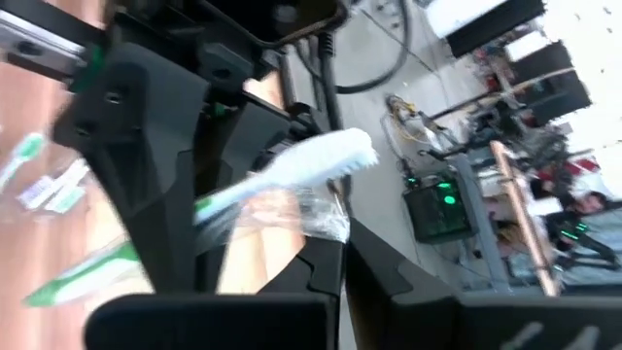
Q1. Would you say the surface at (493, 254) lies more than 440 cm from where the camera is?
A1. no

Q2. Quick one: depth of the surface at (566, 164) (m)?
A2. The surface at (566, 164) sits about 3.009 m away.

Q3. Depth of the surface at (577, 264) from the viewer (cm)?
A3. Depth: 288.6 cm.

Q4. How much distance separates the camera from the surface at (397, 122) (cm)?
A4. Close to 335.8 cm.

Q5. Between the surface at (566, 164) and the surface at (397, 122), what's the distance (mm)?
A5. Roughly 1634 mm.

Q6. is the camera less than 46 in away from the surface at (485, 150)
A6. no

